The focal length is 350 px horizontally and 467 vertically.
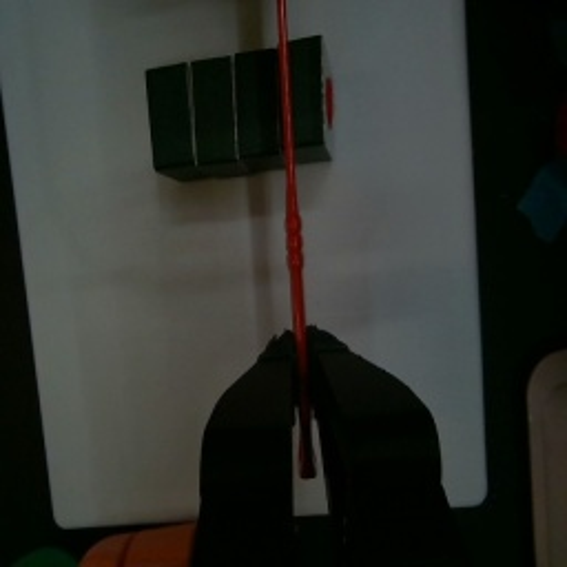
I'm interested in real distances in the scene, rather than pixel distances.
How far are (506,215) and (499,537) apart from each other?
128 millimetres

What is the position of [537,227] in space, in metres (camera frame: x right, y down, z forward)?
(0.126, -0.022, 0.172)

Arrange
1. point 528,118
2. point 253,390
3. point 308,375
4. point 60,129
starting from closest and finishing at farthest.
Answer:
point 253,390 → point 308,375 → point 528,118 → point 60,129

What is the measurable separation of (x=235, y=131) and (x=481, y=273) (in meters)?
0.133

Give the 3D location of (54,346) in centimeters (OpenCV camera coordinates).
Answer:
(-13.5, 2.7, 20.0)

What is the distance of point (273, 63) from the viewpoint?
5.65 inches

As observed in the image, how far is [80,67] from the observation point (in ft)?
0.616

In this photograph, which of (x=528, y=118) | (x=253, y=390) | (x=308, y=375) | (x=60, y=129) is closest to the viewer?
(x=253, y=390)

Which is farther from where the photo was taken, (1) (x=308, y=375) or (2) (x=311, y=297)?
(2) (x=311, y=297)

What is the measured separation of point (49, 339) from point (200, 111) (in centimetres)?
13.8

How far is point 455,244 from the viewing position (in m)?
0.176

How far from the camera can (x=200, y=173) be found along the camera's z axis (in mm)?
168

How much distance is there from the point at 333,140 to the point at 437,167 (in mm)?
54

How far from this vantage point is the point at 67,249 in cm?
19.5

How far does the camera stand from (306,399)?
4.41 inches

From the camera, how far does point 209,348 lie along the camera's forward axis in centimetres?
19.1

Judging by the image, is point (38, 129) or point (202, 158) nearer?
point (202, 158)

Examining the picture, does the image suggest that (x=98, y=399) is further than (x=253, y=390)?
Yes

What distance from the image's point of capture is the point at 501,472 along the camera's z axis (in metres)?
0.182

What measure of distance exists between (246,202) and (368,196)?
6.4 cm

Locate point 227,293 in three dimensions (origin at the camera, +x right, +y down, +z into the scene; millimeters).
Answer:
(-32, 4, 188)

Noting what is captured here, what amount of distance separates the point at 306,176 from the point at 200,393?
10.6 centimetres

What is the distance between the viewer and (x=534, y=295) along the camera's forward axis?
17.5cm
